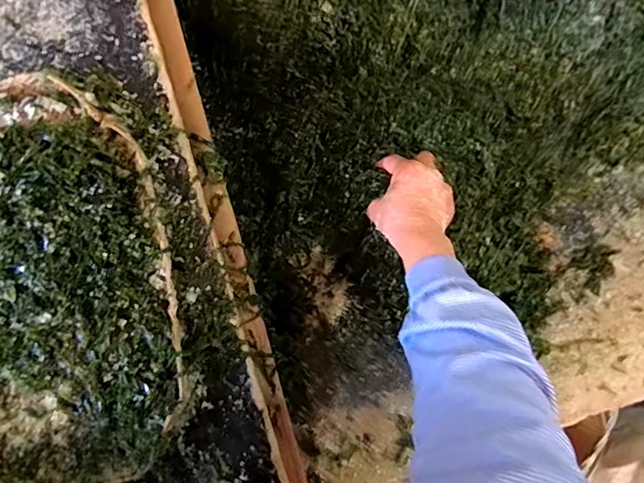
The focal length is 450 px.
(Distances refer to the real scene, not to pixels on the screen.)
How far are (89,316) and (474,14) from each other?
2.160ft

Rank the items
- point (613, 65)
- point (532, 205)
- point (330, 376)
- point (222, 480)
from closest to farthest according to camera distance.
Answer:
point (222, 480) < point (330, 376) < point (532, 205) < point (613, 65)

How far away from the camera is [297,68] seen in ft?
2.056

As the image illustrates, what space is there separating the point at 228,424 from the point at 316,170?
32.3 cm

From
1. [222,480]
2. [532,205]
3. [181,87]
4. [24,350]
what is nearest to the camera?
[24,350]

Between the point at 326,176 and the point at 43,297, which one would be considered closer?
the point at 43,297

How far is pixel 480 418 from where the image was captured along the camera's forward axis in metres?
0.283

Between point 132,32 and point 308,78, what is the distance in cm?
27.3

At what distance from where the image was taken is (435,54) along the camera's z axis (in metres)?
0.682

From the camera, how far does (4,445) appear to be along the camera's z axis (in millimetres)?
357

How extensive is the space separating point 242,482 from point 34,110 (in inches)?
15.34

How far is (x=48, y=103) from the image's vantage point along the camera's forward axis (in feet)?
1.299

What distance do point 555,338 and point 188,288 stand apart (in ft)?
1.410

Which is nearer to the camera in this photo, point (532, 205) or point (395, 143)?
point (395, 143)

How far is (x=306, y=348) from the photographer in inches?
21.04

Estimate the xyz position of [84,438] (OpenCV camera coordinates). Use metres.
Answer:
(-0.211, 0.175, 0.367)

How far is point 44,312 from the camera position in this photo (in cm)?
34.7

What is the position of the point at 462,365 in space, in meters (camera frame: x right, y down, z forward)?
(0.096, 0.087, 0.317)

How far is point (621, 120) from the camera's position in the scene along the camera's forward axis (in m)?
0.681

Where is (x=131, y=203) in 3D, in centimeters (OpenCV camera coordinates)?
(-16.9, -3.3, 38.5)

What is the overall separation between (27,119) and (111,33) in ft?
0.367

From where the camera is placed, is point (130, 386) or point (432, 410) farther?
point (130, 386)

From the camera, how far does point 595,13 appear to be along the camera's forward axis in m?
0.714
